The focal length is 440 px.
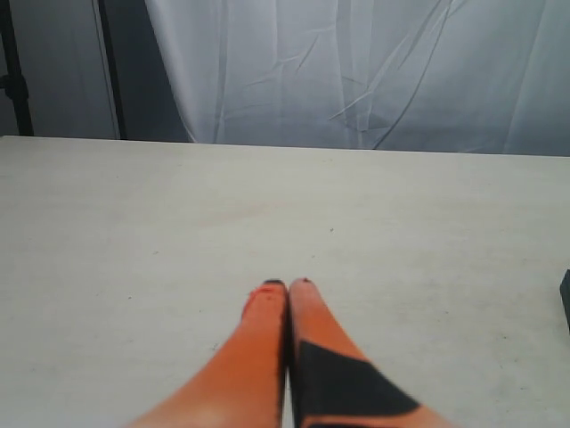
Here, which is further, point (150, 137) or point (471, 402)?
point (150, 137)

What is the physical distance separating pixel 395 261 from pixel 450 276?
52 mm

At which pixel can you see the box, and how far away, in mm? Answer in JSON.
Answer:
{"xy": [565, 299], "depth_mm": 393}

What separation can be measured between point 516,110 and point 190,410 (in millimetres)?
813

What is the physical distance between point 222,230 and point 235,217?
3.0 cm

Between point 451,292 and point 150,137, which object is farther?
point 150,137

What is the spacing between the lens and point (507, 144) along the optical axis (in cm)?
77.8

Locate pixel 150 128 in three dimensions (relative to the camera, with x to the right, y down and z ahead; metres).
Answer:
(-0.329, -0.160, 1.082)

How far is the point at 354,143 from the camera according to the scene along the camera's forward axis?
0.794 m

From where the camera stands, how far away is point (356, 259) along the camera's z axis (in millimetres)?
445

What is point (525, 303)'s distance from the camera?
1.306ft

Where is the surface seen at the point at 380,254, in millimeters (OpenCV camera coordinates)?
(100, 62, 454)

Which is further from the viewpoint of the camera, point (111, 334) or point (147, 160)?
point (147, 160)

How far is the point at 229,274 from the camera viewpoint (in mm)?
416

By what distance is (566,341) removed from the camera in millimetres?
361

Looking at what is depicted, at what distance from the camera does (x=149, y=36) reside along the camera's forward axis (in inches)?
37.62

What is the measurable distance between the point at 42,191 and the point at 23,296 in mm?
196

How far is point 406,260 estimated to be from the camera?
0.446m
